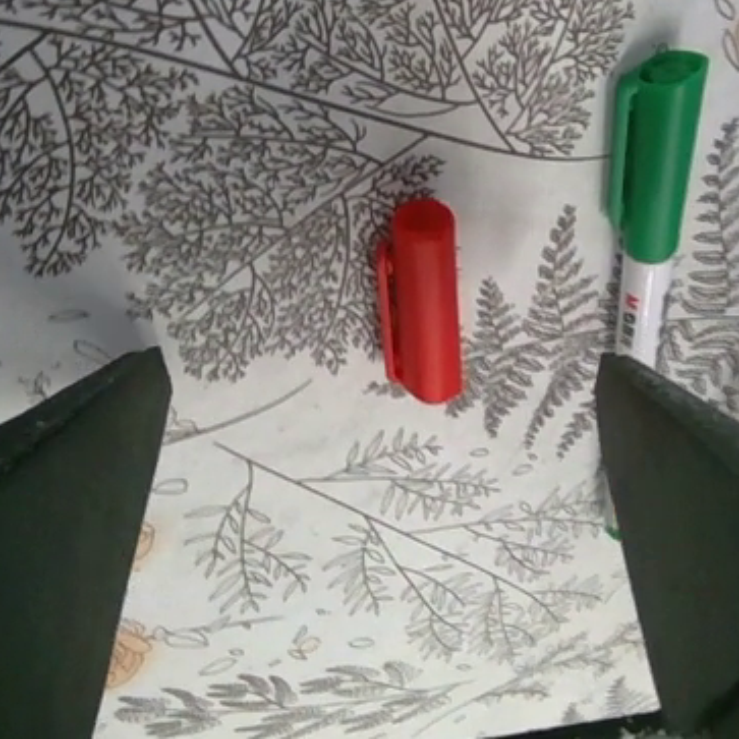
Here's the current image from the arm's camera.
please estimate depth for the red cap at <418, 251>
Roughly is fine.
It's 6 in away.
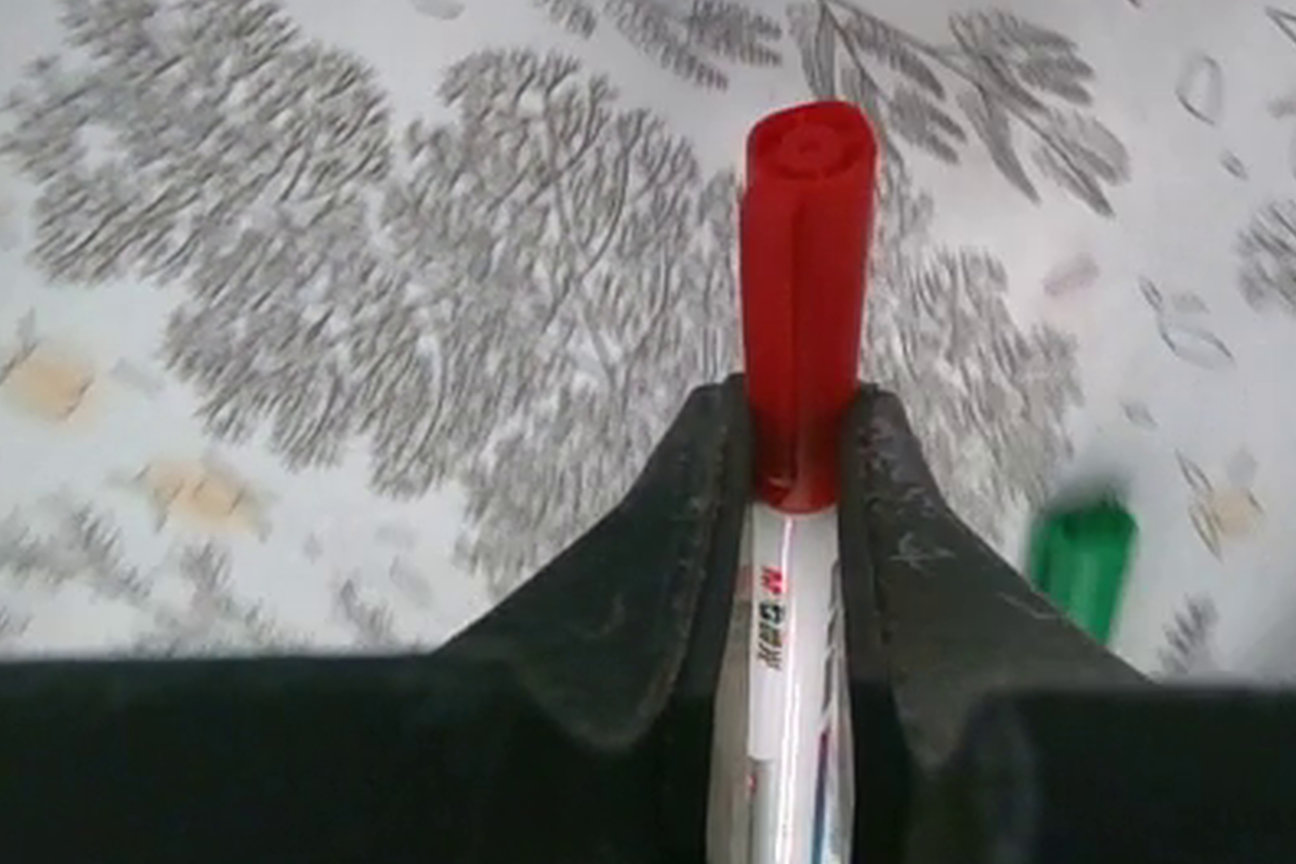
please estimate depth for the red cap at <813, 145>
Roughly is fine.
It's 5 in away.
